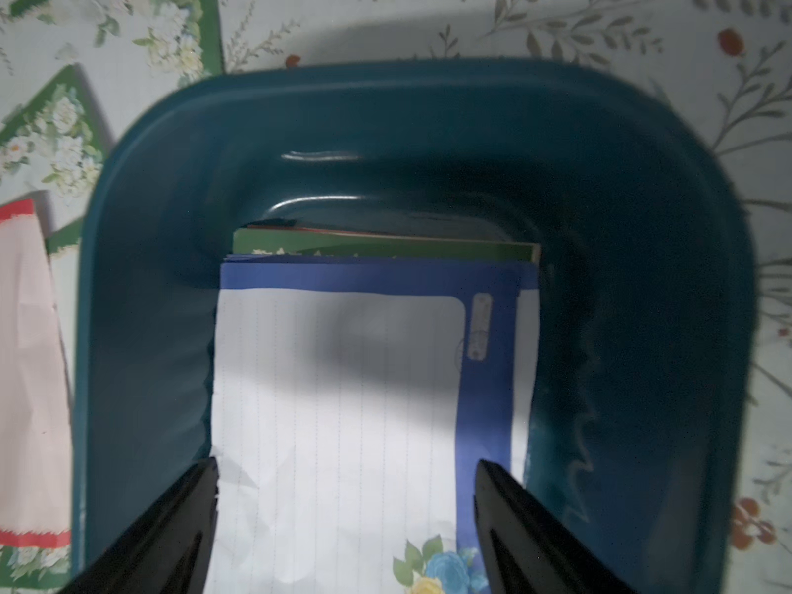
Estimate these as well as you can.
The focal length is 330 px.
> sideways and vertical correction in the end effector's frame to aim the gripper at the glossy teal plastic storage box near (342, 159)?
left: 4 mm and up: 74 mm
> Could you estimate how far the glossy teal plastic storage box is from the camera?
123 mm
